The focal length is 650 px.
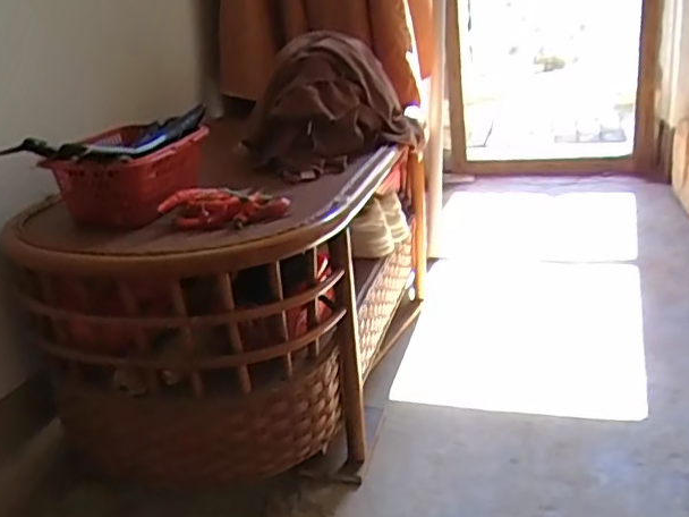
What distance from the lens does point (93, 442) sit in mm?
1074

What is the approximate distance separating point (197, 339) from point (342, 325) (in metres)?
0.272

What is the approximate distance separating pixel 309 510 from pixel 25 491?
496mm

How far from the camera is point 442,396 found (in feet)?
9.216

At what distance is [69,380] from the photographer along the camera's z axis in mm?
1047

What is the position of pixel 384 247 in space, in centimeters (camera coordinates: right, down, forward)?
(9.0, -2.4, 144.4)

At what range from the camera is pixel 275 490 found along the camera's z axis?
3.867 ft

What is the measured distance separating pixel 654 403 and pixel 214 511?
0.892m

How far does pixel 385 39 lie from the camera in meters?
1.998

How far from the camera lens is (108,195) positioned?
102.6 centimetres

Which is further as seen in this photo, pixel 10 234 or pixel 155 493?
pixel 155 493

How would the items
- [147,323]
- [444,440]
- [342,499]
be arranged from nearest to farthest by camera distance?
[147,323]
[342,499]
[444,440]

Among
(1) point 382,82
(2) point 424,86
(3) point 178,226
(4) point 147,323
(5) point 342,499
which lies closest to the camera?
(4) point 147,323

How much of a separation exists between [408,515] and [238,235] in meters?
0.562

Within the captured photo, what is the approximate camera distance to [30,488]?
1.128m

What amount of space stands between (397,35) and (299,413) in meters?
1.401

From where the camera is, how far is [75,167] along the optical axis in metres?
1.015

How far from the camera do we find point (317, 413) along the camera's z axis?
1054mm

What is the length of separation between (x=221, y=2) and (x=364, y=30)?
447mm

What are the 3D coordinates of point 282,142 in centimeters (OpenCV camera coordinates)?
(-13.5, -25.4, 141.0)

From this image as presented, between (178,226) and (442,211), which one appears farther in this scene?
(442,211)

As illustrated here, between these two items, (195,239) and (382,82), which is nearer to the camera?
(195,239)

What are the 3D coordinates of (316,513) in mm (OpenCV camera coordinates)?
(-49, 444, 1128)
